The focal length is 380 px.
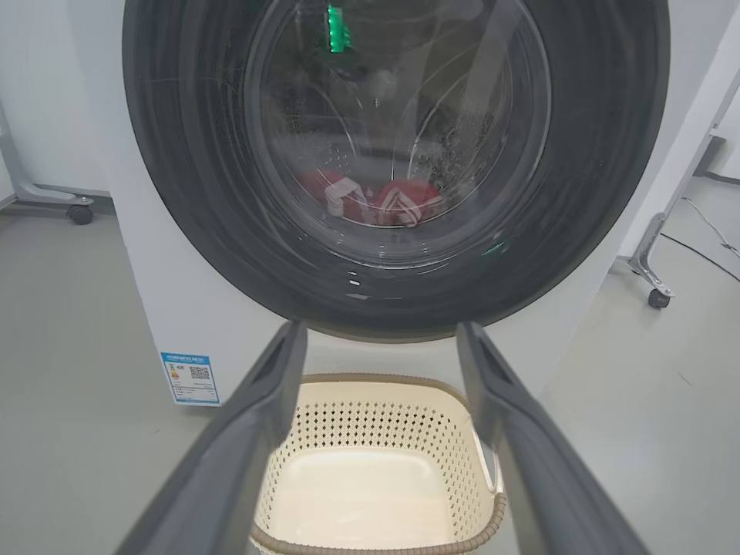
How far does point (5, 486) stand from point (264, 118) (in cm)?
57.7

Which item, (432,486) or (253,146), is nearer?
(253,146)

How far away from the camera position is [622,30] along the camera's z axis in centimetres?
28.9

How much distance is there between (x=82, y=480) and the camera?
494 mm

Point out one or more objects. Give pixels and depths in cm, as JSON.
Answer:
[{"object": "washing machine door", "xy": [605, 154], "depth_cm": 33.9}]

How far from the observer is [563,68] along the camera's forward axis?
33.4 cm

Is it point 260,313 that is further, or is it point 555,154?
point 260,313

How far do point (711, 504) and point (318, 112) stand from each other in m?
0.831

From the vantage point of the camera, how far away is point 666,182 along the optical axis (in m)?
1.004

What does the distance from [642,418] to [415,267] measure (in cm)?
61.1

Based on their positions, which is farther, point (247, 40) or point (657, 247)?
point (657, 247)

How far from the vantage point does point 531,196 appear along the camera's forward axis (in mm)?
392

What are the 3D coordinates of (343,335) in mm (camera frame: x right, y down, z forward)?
(-32, 72, 451)

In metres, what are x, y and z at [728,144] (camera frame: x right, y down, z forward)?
(2.530, -0.950, 2.496)

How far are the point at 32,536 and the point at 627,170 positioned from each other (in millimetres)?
770

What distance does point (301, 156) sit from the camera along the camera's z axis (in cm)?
44.7

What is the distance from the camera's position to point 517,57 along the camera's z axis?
0.356m

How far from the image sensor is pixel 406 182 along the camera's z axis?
19.45 inches
